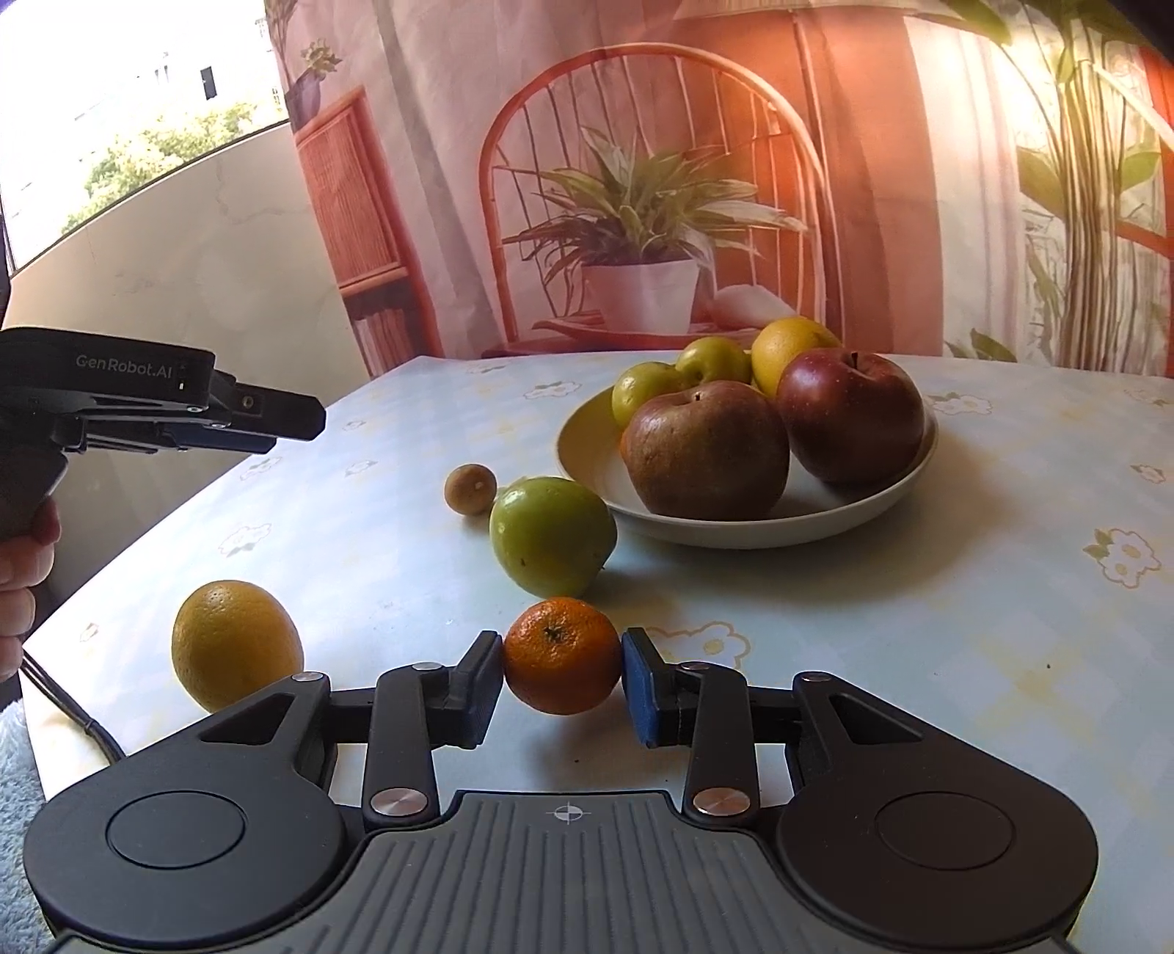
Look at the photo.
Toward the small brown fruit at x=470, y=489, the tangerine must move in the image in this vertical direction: up.
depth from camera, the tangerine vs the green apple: closer
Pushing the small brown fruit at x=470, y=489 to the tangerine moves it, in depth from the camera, closer
